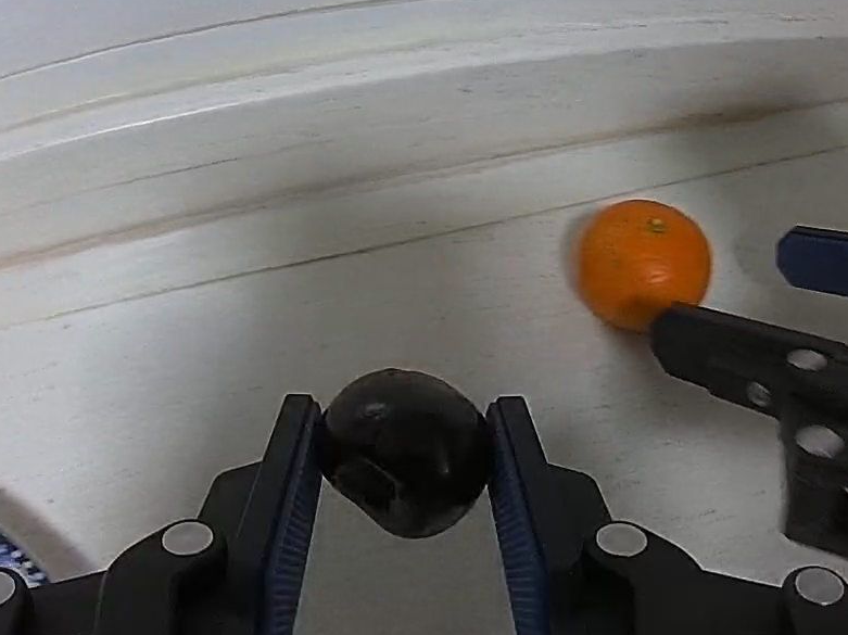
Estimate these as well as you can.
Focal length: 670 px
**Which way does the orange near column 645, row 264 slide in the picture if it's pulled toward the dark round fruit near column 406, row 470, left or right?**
left

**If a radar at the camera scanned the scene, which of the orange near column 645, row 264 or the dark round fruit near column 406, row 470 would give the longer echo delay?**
the orange

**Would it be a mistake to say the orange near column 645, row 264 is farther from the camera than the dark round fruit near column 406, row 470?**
no

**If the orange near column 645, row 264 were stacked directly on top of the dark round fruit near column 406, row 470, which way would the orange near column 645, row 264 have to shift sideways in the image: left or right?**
left

